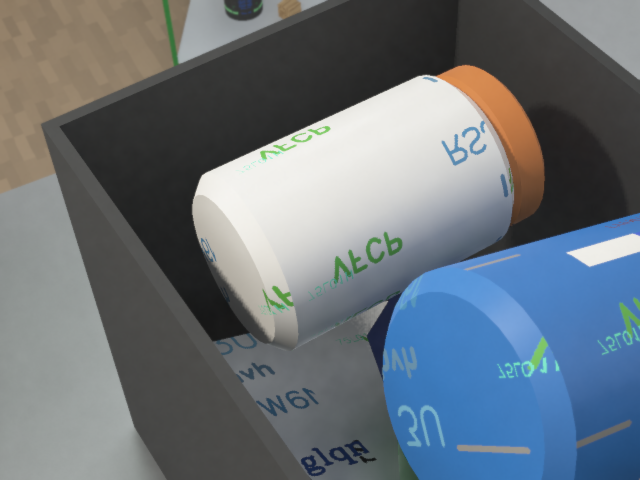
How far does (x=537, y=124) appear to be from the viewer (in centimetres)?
50.0

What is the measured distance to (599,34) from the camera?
2.585 ft

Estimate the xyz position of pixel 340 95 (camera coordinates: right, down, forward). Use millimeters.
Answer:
(9, -64, 508)

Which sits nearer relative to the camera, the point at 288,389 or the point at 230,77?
the point at 230,77

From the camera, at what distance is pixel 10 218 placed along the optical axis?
0.697m

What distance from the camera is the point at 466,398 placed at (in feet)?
1.093

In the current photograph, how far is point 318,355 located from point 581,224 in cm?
13.5

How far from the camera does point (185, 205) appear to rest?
49.8 centimetres

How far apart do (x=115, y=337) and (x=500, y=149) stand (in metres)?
0.198

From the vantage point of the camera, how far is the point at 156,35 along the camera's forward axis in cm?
205.8

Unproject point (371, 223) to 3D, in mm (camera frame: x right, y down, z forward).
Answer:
(18, -6, 399)

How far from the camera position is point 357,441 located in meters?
0.485

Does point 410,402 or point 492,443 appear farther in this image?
point 410,402

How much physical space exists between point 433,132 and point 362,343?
165mm

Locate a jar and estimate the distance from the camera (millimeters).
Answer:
[367,203], 399 millimeters

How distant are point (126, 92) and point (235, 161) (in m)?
0.059

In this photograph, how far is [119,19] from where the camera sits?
2.091 m

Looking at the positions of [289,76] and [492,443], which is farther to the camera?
[289,76]
